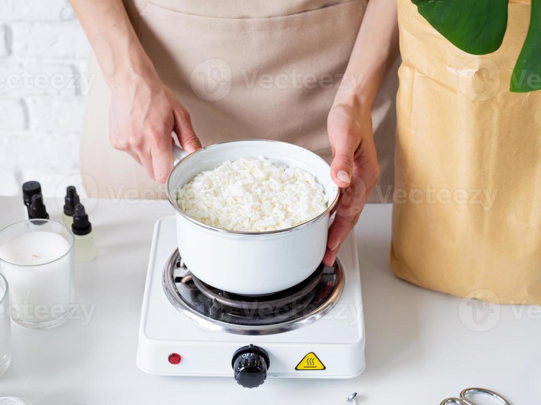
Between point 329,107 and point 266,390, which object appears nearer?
point 266,390

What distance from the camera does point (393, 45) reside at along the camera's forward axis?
129 centimetres

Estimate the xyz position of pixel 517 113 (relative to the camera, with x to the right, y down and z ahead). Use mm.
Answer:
(328, -118, 921)

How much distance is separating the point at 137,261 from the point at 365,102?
485mm

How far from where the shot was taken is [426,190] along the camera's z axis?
1.04 meters

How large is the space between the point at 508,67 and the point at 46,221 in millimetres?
704

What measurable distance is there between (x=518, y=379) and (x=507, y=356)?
42mm

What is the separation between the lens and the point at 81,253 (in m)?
1.13

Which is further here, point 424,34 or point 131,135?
point 131,135

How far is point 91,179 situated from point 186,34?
0.40m

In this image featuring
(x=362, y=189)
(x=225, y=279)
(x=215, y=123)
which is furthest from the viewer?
(x=215, y=123)

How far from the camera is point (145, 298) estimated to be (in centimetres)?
98

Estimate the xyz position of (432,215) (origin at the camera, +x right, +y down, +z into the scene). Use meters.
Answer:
(0.25, 0.02, 1.04)

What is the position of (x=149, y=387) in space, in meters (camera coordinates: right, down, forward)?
(-0.17, 0.25, 0.93)

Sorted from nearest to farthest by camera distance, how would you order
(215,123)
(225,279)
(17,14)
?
(225,279)
(215,123)
(17,14)

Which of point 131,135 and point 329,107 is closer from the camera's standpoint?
point 131,135

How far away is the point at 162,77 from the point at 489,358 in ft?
2.67

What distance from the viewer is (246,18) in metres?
1.28

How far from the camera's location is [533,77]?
0.80 m

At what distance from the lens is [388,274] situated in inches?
45.2

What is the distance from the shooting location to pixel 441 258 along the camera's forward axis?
3.49 ft

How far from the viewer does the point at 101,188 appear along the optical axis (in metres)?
1.49

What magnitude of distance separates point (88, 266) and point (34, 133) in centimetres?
105
